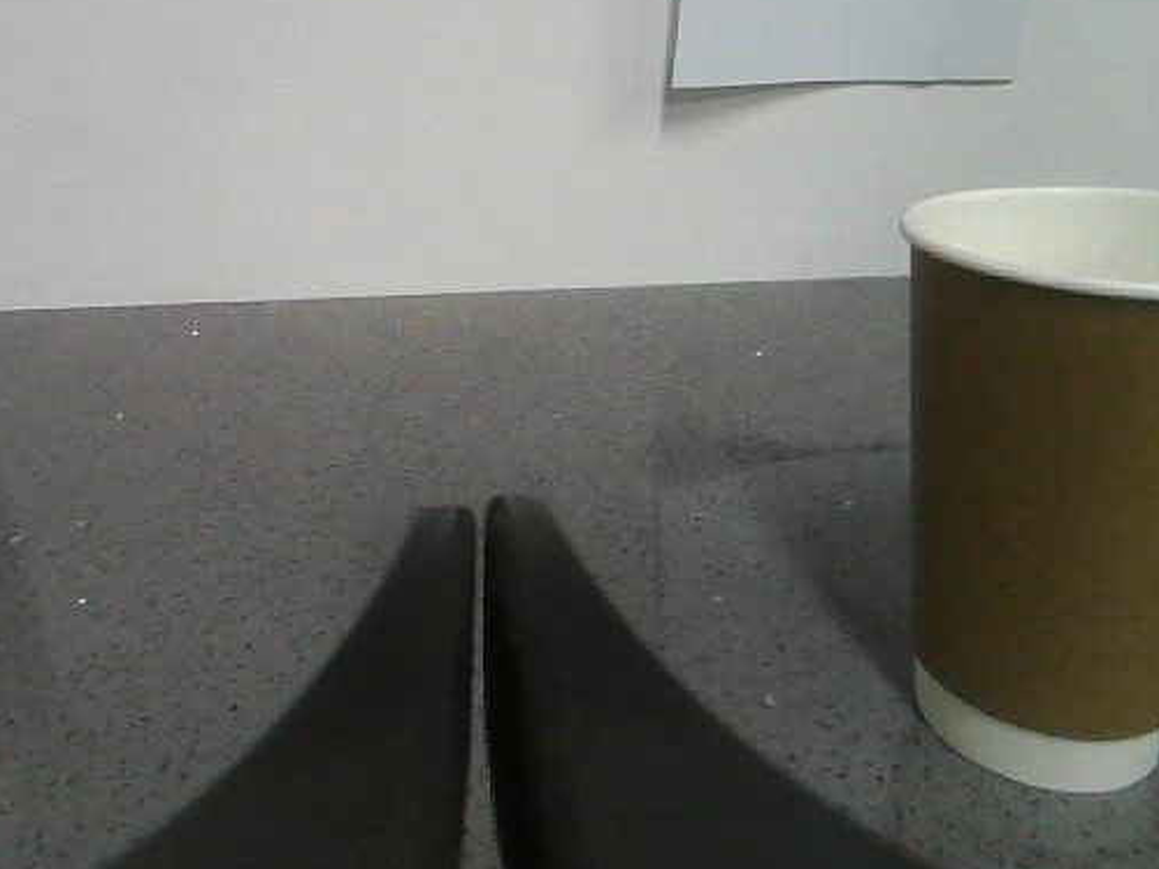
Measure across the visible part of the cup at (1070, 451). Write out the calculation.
True size: about 14.9 cm
Edge pixels: (1070, 189), (1070, 791)
Size in pixels = 791 - 189 = 602 px
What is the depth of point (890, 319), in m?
0.600
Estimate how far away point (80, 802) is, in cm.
26.7
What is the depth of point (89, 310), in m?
0.621
